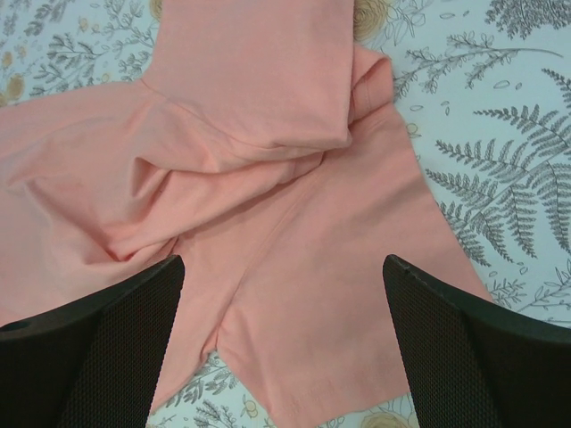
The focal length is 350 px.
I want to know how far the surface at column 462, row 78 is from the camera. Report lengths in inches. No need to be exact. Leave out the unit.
9

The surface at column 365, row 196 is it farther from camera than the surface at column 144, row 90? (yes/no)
no

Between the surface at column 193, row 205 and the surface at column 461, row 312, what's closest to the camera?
surface at column 461, row 312

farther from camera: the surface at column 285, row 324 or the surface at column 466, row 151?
surface at column 285, row 324

